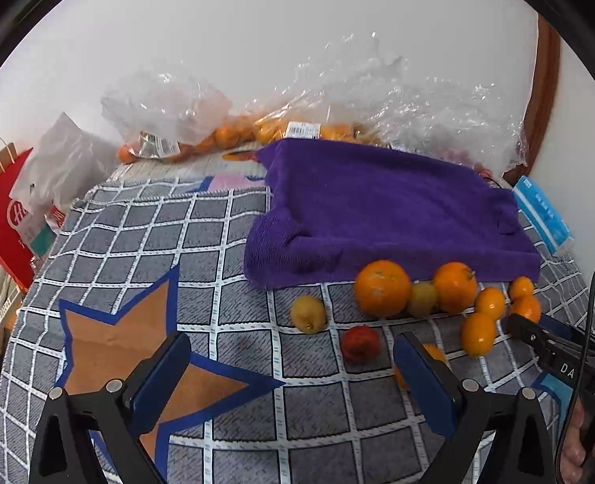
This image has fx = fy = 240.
* **pixel [218, 130] distance from lens:** 344mm
* **Distance (pixel [218, 130], pixel [303, 408]):** 377mm
* **pixel [141, 228] vs pixel [303, 408] nearer camera:** pixel [303, 408]
